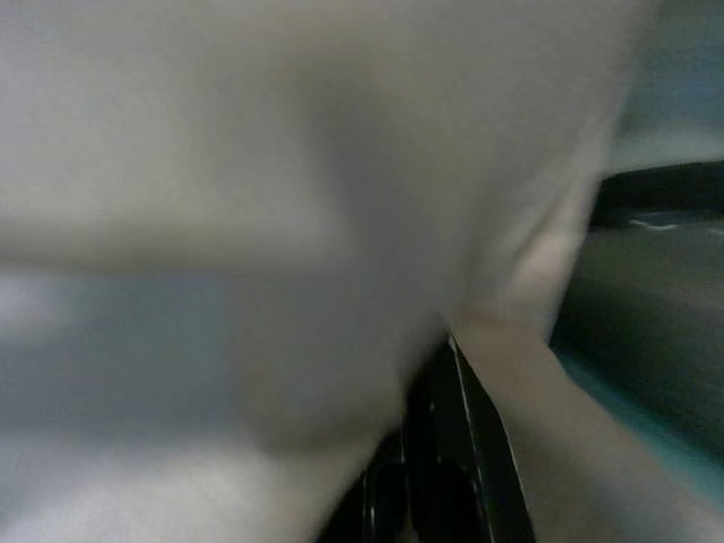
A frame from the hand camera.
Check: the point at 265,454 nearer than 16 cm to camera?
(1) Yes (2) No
(1) Yes

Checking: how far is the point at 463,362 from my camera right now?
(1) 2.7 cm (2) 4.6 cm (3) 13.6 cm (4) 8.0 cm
(4) 8.0 cm

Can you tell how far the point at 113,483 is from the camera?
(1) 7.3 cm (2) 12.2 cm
(1) 7.3 cm

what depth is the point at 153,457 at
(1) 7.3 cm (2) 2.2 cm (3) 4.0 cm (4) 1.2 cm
(1) 7.3 cm

